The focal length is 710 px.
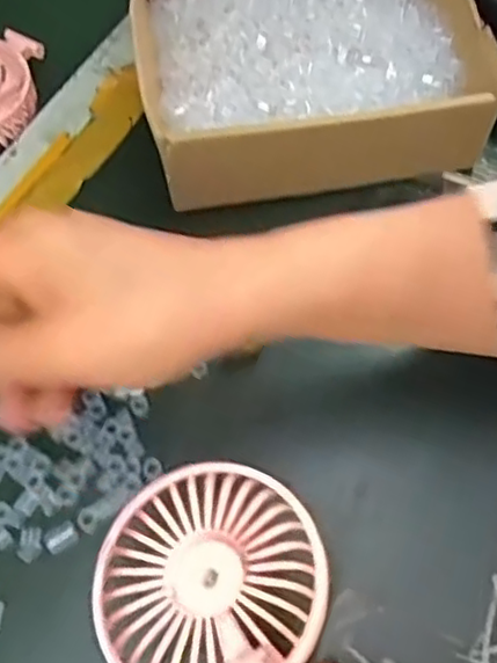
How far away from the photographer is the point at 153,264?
267 millimetres

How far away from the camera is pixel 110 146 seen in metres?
0.455

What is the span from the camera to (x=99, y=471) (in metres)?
0.372

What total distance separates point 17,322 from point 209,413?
0.435 ft

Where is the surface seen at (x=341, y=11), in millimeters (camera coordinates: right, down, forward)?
(64, -224, 473)

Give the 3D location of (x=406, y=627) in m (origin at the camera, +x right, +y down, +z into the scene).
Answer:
(0.073, 0.134, 0.339)

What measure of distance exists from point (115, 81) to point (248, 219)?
13.7 centimetres

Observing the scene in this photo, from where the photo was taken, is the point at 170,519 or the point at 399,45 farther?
the point at 399,45

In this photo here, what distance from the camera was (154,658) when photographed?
1.026ft

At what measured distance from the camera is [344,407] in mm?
393

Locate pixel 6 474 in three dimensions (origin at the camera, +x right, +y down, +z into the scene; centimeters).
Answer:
(-11.8, 6.8, 37.3)

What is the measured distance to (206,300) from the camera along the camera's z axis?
0.270 m

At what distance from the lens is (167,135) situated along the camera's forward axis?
1.223ft

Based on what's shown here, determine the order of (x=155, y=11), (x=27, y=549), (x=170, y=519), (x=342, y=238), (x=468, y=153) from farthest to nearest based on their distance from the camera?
(x=155, y=11), (x=468, y=153), (x=27, y=549), (x=170, y=519), (x=342, y=238)

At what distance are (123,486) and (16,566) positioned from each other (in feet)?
0.186

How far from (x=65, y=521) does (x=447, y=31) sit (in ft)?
1.222

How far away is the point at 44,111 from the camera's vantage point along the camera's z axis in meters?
0.481

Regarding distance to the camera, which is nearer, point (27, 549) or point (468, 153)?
point (27, 549)

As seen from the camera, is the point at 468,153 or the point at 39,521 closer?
the point at 39,521

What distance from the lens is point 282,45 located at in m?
0.461

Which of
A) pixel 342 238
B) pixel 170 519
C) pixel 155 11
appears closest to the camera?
pixel 342 238

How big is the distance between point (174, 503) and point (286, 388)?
3.75 inches
